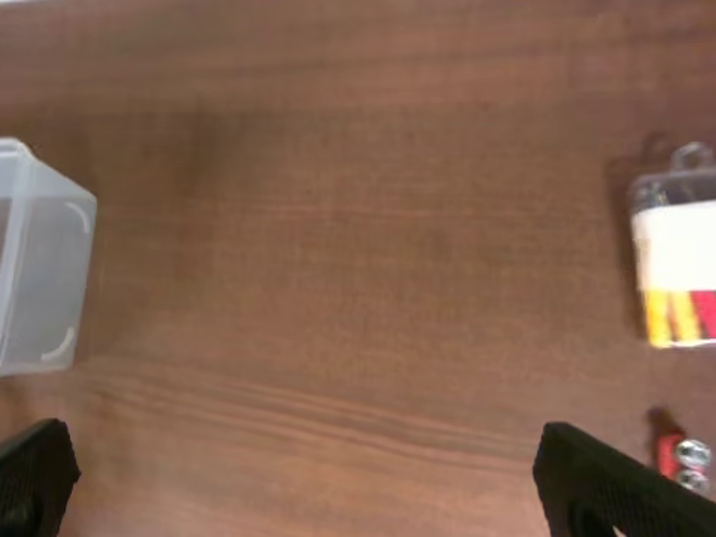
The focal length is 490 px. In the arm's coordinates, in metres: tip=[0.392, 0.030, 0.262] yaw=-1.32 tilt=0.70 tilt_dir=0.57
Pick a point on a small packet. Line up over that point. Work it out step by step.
Small packet: at (704, 269)
Where the gripper would land: (396, 400)
Error right in the image ≈ 0.185 m
Error up in the image ≈ 0.078 m
Image right, in the arm's axes = (cos(yaw), sin(yaw)) = (cos(-1.32), sin(-1.32)) = (0.248, -0.969)
Image up, in the arm's axes = (-sin(yaw), cos(yaw)) = (0.969, 0.248)
Move = error right × image right + error up × image up = 0.185 × (0.248, -0.969) + 0.078 × (0.969, 0.248) = (0.121, -0.160) m
New position = tip + move = (0.392, 0.030) + (0.121, -0.160) = (0.513, -0.130) m
Distance to move = √(0.121² + (-0.160)²) = 0.201 m
Lined up to begin with (within 0.02 m)? 0.201 ≥ 0.02, so no
